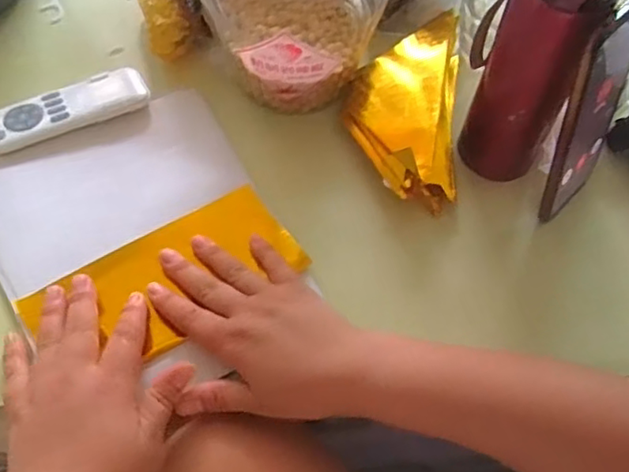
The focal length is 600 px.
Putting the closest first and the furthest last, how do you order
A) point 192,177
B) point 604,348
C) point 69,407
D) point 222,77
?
point 69,407
point 604,348
point 192,177
point 222,77

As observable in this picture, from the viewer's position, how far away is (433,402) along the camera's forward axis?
36.0 centimetres

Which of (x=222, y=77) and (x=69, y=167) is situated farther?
(x=222, y=77)

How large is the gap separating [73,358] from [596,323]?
37.3 cm

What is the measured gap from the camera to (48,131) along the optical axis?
50.6cm

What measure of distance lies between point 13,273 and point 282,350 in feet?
0.679

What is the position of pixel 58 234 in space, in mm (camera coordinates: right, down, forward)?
(-189, 2, 465)

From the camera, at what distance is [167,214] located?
48.0 centimetres

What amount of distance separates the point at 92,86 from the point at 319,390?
32.2 cm

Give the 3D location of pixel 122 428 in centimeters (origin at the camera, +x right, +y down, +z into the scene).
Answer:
(-11.2, 11.4, 34.9)

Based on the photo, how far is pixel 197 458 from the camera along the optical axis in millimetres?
375

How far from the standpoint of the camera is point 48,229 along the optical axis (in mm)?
467

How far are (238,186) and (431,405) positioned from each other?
235mm

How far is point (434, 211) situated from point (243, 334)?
195 millimetres

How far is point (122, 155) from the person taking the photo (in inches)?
19.85

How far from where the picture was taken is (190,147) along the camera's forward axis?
506 mm

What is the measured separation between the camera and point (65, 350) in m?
0.382

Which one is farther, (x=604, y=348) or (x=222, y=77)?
(x=222, y=77)

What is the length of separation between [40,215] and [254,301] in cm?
18.3

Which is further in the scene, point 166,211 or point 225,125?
point 225,125

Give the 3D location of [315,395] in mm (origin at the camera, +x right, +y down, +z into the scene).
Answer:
(1, 103, 376)

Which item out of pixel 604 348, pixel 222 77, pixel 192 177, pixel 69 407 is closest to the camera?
pixel 69 407

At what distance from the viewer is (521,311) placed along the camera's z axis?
0.448 metres
